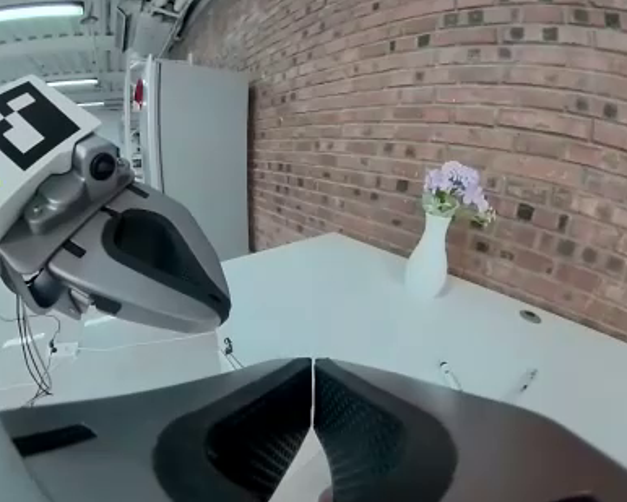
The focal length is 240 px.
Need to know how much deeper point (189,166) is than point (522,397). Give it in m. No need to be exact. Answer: I'd say 0.92 meters.
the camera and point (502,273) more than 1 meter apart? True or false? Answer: False.
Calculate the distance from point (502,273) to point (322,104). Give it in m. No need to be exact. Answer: They're about 0.96 meters apart.
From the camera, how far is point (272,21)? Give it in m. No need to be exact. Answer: It's 1.10 meters away.
